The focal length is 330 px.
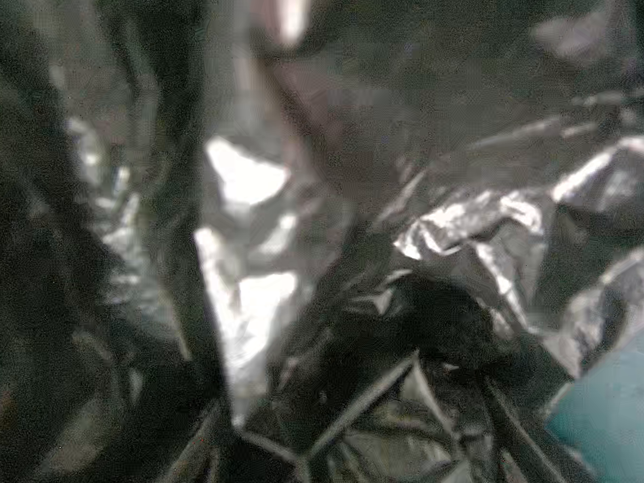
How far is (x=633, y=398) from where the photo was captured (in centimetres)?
9.3

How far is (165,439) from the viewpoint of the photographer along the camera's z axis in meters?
0.084

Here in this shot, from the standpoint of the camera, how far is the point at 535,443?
2.85 inches

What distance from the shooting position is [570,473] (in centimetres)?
6.3

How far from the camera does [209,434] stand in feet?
0.304

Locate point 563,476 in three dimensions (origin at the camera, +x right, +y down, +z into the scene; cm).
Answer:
(4.8, 4.3, 6.3)

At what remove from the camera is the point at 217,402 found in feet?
0.308

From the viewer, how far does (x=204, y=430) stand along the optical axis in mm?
92

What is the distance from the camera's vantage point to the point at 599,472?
10.0cm

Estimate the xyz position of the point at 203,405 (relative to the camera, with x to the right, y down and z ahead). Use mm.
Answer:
(-31, 41, 93)

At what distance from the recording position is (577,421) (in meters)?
0.100
